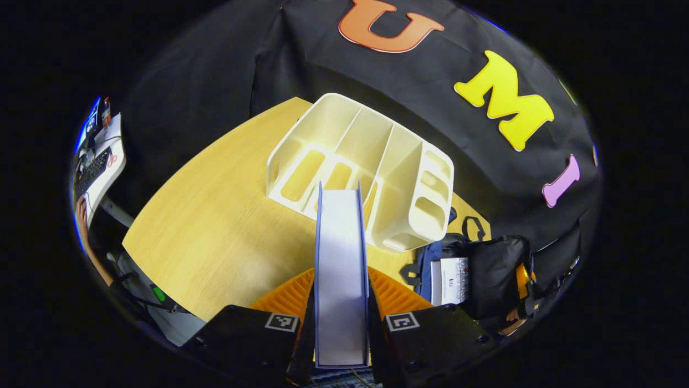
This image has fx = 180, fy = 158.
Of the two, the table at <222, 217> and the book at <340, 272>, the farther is the table.
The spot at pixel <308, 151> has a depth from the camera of 44.1 centimetres.
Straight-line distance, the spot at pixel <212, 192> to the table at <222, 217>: 7.4 centimetres.
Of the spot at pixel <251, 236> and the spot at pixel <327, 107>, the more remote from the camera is the spot at pixel <327, 107>.
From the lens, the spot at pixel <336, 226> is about 12.9 centimetres away.
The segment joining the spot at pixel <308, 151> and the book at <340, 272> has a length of 39.3 centimetres.
